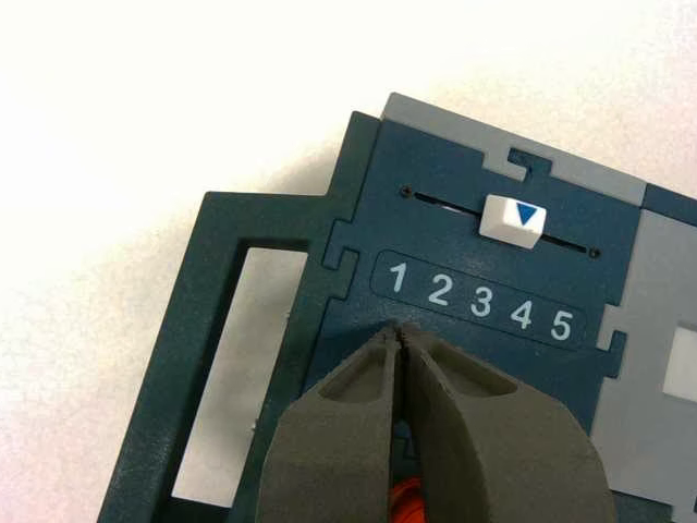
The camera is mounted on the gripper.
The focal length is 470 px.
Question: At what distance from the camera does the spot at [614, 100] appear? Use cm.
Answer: Around 26 cm.

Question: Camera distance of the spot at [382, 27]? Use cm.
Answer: Around 25 cm.

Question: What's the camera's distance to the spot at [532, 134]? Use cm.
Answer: Around 26 cm.

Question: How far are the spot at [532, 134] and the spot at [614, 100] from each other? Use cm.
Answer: Around 6 cm.

